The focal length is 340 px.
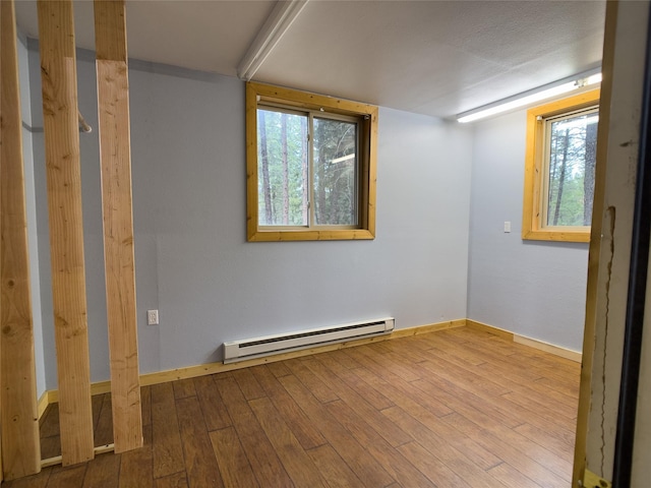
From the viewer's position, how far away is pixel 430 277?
3.76 metres

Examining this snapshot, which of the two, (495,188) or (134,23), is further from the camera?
(495,188)

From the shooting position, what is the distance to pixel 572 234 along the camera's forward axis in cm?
300

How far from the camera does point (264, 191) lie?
115 inches

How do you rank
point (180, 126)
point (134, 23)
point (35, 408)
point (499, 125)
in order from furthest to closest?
point (499, 125), point (180, 126), point (134, 23), point (35, 408)

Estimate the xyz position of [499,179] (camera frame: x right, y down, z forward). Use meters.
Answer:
(1.87, -0.69, 3.62)

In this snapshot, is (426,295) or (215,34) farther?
(426,295)

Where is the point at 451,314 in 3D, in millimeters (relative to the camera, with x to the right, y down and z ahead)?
(1462, 822, 3928)

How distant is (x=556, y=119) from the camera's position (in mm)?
3195

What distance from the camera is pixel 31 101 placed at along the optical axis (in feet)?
6.83

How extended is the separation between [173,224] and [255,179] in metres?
0.72

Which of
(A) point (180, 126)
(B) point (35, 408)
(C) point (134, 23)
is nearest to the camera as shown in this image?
(B) point (35, 408)

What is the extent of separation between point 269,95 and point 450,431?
8.90ft

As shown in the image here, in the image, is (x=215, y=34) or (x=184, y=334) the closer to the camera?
(x=215, y=34)

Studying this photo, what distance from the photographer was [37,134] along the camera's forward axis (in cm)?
209

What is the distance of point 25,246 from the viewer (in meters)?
1.58

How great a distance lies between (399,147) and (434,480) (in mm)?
2803

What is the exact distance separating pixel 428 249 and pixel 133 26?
10.3 ft

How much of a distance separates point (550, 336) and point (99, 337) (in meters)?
3.81

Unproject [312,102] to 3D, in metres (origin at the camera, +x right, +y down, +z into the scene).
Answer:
(-0.11, -1.24, 2.94)

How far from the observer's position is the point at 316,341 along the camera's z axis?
3.06 m

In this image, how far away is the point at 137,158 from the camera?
2.39 metres

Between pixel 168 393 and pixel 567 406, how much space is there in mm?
2721
